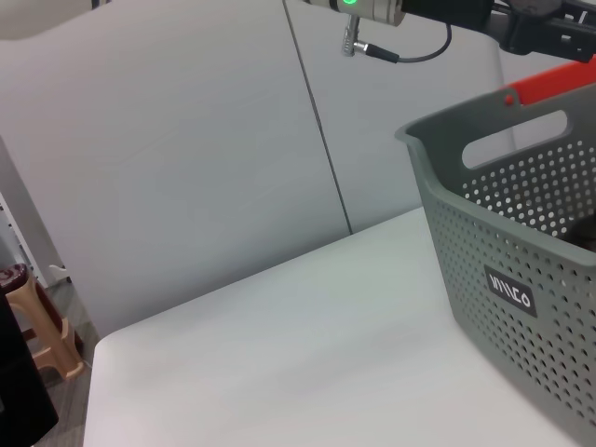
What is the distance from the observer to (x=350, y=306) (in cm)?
63.1

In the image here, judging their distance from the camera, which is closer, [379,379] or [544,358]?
[544,358]

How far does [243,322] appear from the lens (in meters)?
0.674

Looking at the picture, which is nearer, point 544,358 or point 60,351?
point 544,358

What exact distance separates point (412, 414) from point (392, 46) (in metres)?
0.507

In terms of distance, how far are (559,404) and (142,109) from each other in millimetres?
576

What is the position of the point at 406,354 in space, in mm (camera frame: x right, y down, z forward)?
(94, 117, 518)

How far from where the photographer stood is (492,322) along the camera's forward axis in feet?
1.393

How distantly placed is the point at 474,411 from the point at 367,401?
0.291 ft

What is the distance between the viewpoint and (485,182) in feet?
1.784

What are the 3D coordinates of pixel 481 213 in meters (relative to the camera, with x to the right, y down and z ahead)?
(0.115, -0.009, 0.367)

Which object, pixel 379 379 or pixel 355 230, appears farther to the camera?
pixel 355 230

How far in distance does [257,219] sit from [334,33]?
10.70 inches

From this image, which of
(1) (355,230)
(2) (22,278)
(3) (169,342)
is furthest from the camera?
(2) (22,278)

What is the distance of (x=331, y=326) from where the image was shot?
604mm

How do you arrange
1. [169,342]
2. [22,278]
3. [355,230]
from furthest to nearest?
[22,278] > [355,230] > [169,342]

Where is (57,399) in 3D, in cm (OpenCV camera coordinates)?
(-89.7, 62.6, 207.4)

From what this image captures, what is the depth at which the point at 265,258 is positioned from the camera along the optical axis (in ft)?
2.715

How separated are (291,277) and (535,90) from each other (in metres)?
0.376

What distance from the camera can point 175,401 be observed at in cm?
56.1

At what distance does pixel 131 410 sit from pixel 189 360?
8.1cm

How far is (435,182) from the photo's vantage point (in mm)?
434

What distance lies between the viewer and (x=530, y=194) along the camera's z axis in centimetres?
55.6
